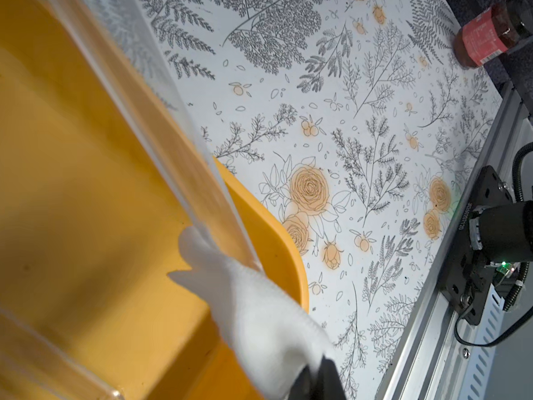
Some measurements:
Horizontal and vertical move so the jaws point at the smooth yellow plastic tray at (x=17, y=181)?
left by 150 mm and up by 26 mm
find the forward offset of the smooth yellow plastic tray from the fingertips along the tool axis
81 mm
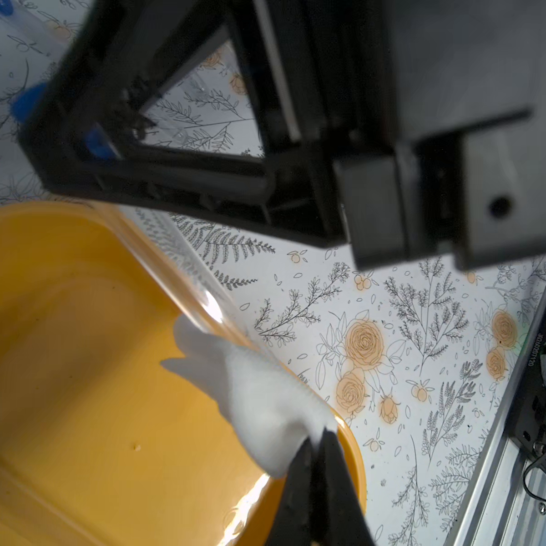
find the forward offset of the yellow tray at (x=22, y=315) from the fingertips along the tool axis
90 mm
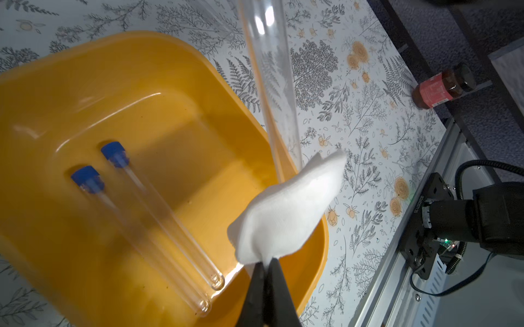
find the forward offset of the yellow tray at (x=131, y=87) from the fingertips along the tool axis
124 mm
